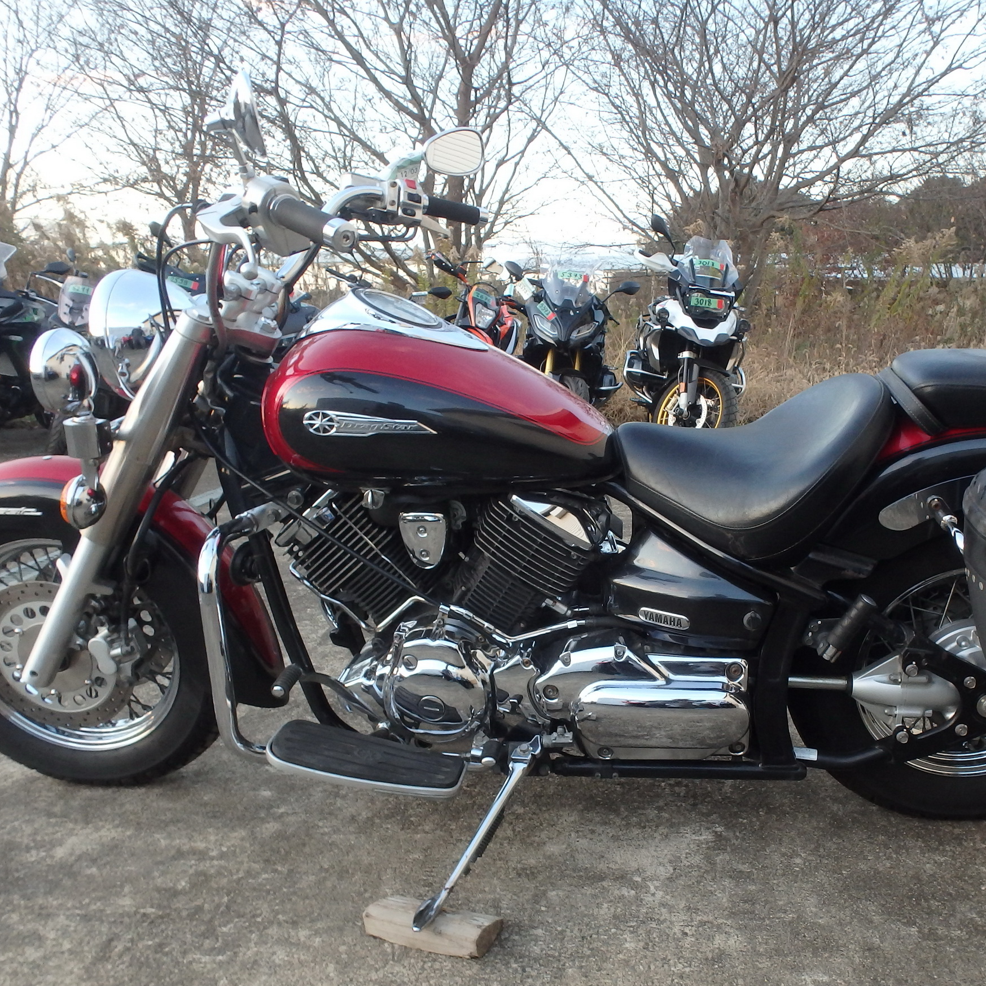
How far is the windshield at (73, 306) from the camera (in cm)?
640.0
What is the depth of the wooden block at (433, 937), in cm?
146.5
